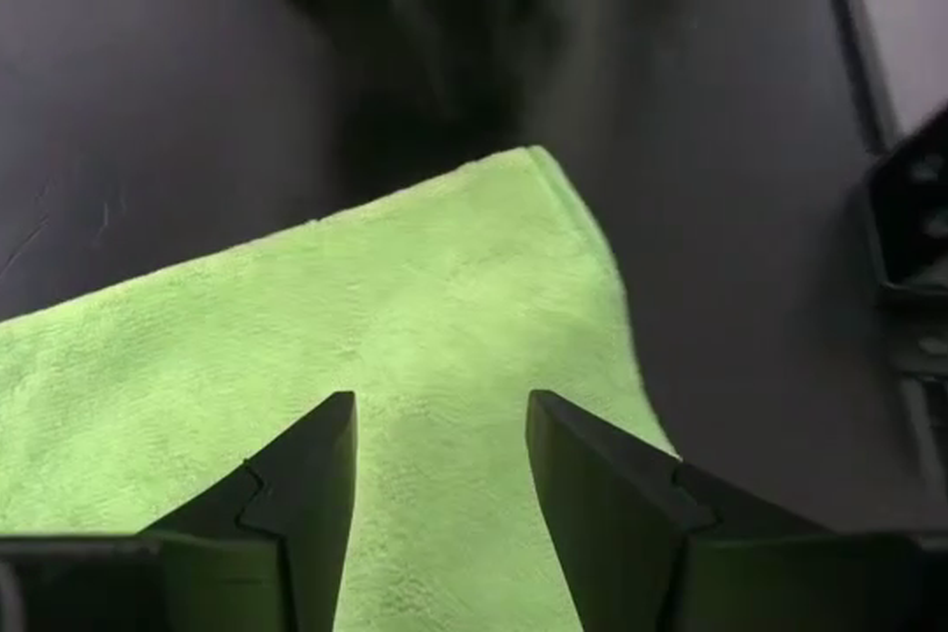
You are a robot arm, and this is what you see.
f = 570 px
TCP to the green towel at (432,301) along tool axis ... 8.2 centimeters.
